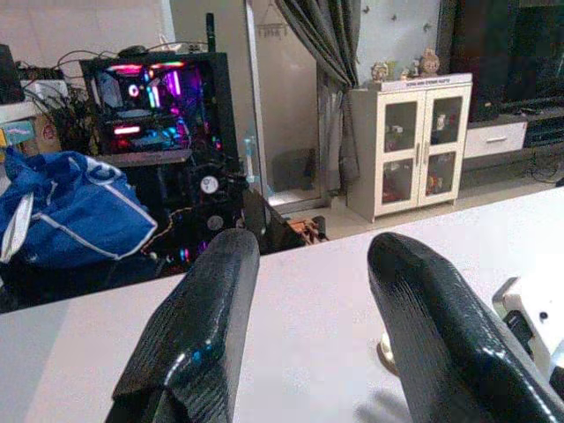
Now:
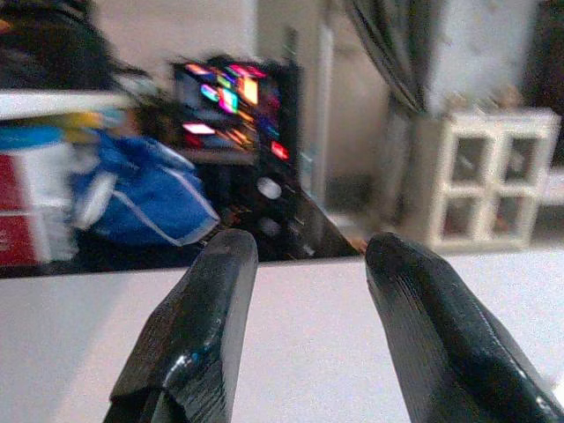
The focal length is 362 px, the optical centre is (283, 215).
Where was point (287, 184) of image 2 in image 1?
[225, 175]
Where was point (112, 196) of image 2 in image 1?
[32, 219]
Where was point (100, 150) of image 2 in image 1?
[7, 170]
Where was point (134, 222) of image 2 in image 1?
[64, 244]
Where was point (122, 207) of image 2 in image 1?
[47, 229]
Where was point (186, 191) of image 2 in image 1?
[120, 201]
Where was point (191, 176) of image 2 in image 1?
[122, 184]
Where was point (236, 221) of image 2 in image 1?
[177, 221]
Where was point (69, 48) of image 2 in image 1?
out of view
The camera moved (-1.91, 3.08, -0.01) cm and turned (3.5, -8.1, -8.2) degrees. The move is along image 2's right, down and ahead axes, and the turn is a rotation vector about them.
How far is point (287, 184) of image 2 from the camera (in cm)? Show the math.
In image 1: (225, 175)
Lens distortion: small
Corrected for the turn = (225, 175) rotated by (-3.5, 8.1, 8.2) degrees = (281, 193)
Disparity in y = 193 - 184 = 9 px, too small to triangulate
Estimated depth ≈ 108.8 cm
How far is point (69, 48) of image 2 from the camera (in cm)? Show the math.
In image 1: out of view, so can't triangulate
Estimated depth ≈ 86.2 cm
